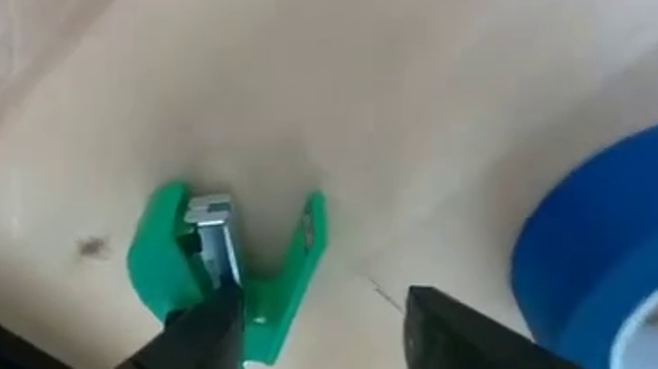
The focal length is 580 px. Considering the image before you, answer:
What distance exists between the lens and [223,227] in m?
0.104

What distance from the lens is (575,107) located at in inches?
4.15

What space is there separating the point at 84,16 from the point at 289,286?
0.205 feet

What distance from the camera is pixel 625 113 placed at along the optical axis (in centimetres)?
10.6

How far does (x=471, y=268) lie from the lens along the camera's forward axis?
4.94 inches

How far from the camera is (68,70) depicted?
0.102 metres

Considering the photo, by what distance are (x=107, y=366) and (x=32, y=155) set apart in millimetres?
62

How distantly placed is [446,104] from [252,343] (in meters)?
0.059

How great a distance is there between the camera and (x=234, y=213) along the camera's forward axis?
114 mm

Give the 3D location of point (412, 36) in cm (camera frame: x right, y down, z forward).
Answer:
(1.4, -2.5, 9.9)

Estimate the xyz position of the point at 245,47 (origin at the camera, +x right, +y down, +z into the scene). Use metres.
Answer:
(-0.015, -0.024, 0.100)

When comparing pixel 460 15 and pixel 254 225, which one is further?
pixel 254 225

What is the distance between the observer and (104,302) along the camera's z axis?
132 mm

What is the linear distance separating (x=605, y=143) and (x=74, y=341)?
0.414 ft

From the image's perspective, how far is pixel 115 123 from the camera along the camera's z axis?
0.108 m

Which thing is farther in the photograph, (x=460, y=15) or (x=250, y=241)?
(x=250, y=241)
